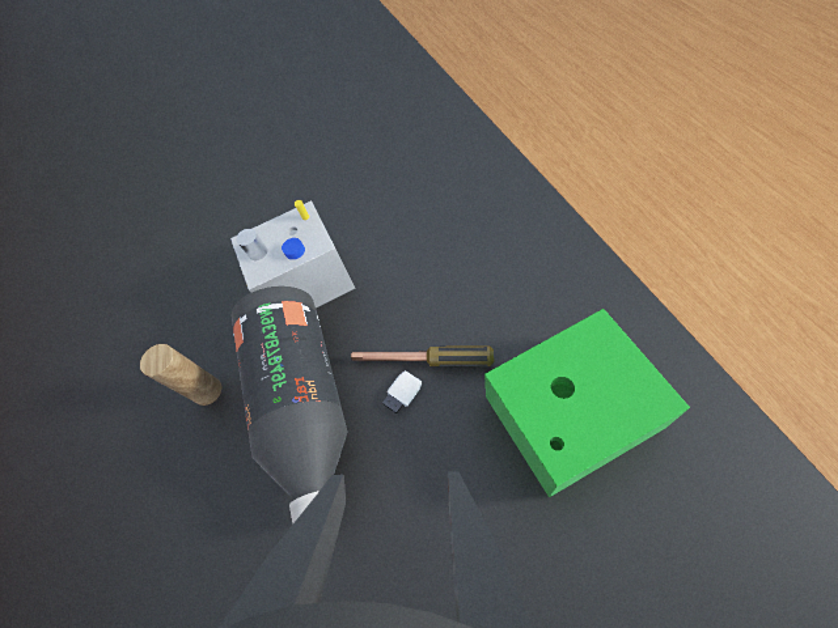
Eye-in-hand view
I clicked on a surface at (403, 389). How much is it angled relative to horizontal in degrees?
1
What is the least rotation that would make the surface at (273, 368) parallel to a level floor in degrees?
3
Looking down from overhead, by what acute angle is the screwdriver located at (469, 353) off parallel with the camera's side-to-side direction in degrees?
3
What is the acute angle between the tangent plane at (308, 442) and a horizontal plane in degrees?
40
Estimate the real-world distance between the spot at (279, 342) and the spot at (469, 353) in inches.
6
